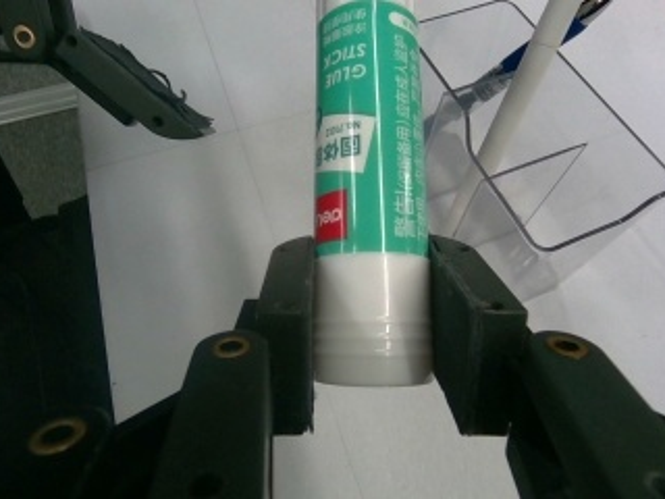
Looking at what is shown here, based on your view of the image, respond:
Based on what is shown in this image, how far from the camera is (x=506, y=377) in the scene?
7.6cm

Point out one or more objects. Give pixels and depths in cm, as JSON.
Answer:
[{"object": "white pen", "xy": [514, 115], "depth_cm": 21.6}, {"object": "glue stick", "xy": [368, 156], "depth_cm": 9.5}, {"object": "holder", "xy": [564, 177], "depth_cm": 23.6}]

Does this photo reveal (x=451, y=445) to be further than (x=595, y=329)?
No

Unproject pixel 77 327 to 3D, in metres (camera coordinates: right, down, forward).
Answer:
(-0.183, 0.056, 0.322)

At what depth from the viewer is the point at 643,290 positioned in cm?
26.7

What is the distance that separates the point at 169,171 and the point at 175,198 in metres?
0.023

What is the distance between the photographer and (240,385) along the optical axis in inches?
2.44

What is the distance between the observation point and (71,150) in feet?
3.646

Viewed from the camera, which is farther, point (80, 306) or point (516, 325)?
point (80, 306)

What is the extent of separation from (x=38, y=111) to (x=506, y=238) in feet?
4.358

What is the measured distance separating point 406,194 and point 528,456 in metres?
0.053

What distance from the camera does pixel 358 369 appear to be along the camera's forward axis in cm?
8.8

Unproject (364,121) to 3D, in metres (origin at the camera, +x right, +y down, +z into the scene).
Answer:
(0.007, -0.027, 0.096)

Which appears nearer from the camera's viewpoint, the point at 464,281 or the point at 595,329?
the point at 464,281

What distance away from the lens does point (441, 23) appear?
0.734 feet

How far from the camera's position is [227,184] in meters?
0.299

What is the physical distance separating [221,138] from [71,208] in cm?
16.8

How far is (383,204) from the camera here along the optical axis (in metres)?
0.093
